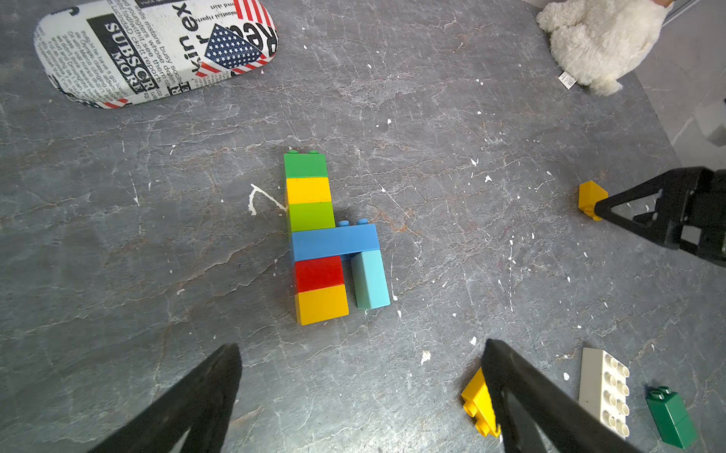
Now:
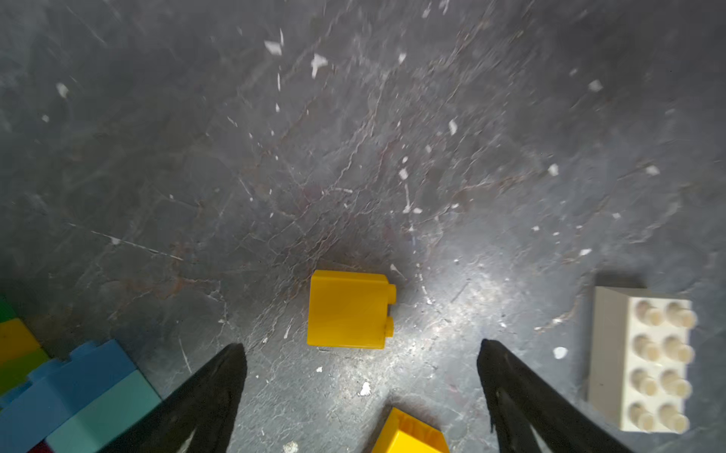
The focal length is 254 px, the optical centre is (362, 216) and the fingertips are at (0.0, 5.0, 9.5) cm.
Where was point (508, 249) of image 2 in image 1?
[548, 304]
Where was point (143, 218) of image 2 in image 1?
[399, 188]
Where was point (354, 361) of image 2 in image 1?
[472, 320]
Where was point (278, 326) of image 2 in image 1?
[441, 278]
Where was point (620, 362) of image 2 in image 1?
[599, 384]
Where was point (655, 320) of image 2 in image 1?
[613, 366]
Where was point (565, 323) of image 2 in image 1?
[569, 360]
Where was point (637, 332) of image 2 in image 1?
[606, 370]
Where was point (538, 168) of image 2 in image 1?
[563, 274]
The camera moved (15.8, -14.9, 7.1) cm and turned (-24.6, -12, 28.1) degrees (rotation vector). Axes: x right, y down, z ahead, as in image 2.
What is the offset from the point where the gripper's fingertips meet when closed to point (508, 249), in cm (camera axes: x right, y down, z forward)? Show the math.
In image 1: (548, 304)
Lens distortion: small
Corrected for the turn = (548, 304) rotated by (24.6, 12, -28.1) degrees = (648, 66)
Parallax in y = 66 - 249 = -183 px
Pixels from centre = 66 - 216 = -150 px
Depth = (focal length · move down - pixels from centre · move ahead) / parallax = (254 · (-14.9) - (-150) · 7.1) / (-183) = (-3784.6 - (-1065)) / (-183) = -2719.6 / (-183) = 14.9 cm
Right of the camera = (x - centre x) · depth / focal length = (508 - 362) · 14.9 / 254 = 8.6 cm
Down from the camera = (y - centre y) · depth / focal length = (249 - 216) · 14.9 / 254 = 1.9 cm
Offset = (right, down, depth) - fingertips = (8.6, 1.9, 14.9) - (0.0, 5.0, 9.5) = (8.6, -3.1, 5.4) cm
Would closing now pinch that exact spot? no
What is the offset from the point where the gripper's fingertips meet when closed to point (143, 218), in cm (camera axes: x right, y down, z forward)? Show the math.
In image 1: (399, 188)
Lens distortion: small
Corrected for the turn = (399, 188) rotated by (24.6, 12, -28.1) degrees = (413, 30)
Parallax in x = 413 - 143 = 270 px
Pixels from centre = 413 - 362 = 51 px
Depth = (focal length · move right - pixels from centre · move ahead) / parallax = (254 · 15.8 - 51 · 7.1) / 270 = (4013.2 - 362.1) / 270 = 3651.1 / 270 = 13.5 cm
Right of the camera = (x - centre x) · depth / focal length = (143 - 362) · 13.5 / 254 = -11.6 cm
Down from the camera = (y - centre y) · depth / focal length = (218 - 216) · 13.5 / 254 = 0.1 cm
Offset = (right, down, depth) - fingertips = (-11.6, 0.1, 13.5) - (0.0, 5.0, 9.5) = (-11.6, -4.9, 4.0) cm
Would closing now pinch that exact spot? no
